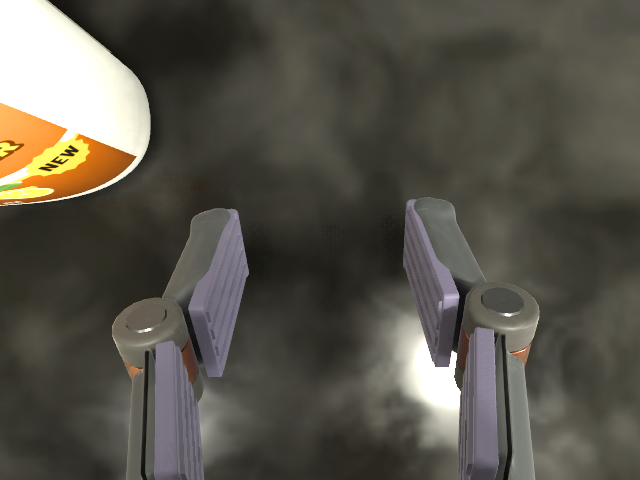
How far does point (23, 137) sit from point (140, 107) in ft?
0.18

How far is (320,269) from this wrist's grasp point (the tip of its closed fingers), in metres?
0.04

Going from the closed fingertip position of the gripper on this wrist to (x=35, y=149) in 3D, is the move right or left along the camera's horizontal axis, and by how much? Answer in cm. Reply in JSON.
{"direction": "left", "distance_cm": 7.4}

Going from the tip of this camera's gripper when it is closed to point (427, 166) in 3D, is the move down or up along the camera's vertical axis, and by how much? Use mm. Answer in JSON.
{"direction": "up", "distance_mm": 34}

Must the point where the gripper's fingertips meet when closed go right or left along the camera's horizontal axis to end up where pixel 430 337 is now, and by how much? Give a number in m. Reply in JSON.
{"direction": "right", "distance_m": 0.027}

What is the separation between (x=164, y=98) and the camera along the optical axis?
0.18 meters

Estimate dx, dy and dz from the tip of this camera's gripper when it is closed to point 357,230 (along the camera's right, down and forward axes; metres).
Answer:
(0.013, -0.010, 0.041)

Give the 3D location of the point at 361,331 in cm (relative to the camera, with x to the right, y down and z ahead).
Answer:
(1.6, 3.5, 17.8)

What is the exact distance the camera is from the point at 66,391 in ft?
0.60

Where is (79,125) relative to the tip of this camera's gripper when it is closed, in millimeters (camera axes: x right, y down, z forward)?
(-67, -38, -8)

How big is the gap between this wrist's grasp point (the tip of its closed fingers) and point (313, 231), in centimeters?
4.3

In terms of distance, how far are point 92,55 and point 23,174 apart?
0.04 metres

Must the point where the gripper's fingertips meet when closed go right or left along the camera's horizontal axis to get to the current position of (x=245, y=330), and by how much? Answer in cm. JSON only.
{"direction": "left", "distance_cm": 3.0}

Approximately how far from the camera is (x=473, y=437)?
7.6 centimetres

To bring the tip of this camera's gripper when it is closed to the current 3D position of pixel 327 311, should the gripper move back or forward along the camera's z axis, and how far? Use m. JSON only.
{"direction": "forward", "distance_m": 0.042}

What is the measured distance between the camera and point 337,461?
178mm

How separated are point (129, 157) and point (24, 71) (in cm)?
6.0

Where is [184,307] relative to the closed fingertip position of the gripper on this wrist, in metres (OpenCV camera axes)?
(-0.033, 0.010, -0.025)

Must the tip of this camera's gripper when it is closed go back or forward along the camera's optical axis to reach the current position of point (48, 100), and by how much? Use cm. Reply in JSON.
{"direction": "back", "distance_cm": 2.3}

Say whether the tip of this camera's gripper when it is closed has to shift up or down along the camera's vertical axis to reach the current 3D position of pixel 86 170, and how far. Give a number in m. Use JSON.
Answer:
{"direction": "up", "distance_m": 0.028}
